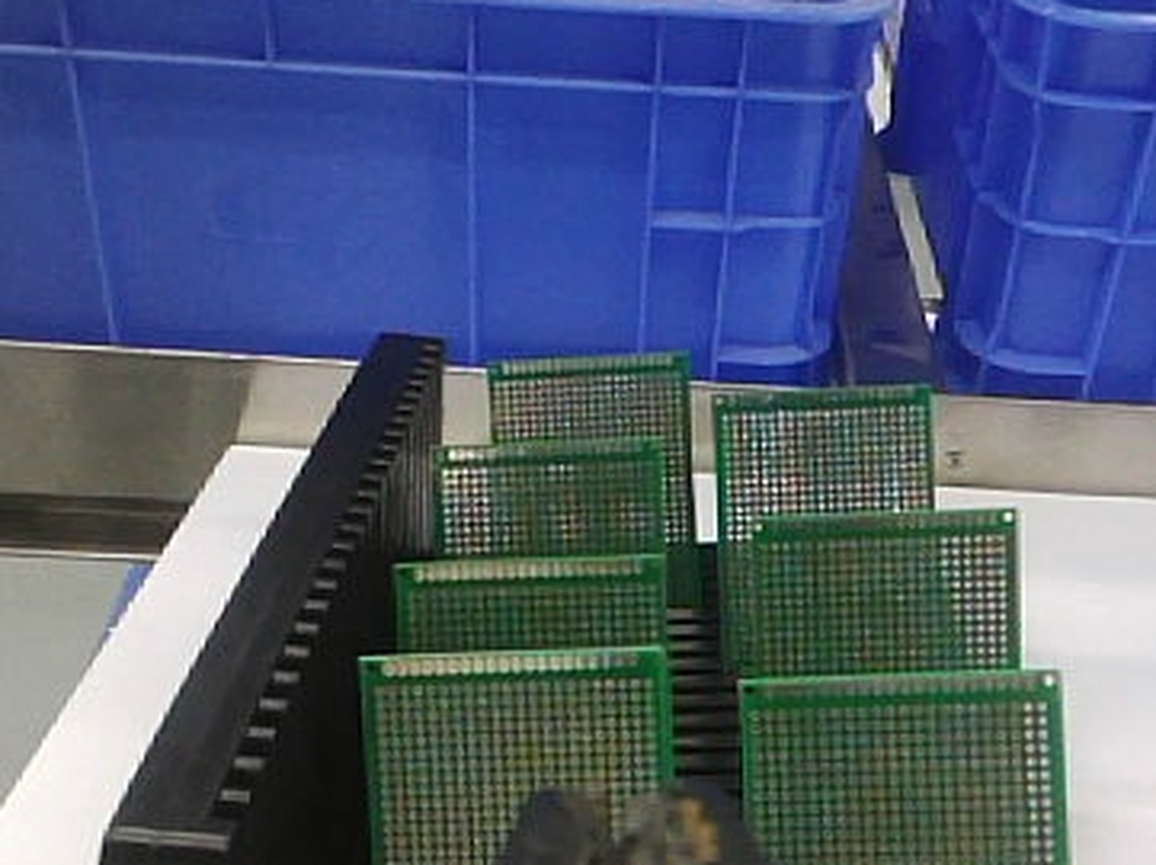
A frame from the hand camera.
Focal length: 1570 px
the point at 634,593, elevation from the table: 88mm.
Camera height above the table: 254mm.
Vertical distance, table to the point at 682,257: 84mm.
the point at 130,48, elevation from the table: 150mm.
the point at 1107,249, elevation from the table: 96mm.
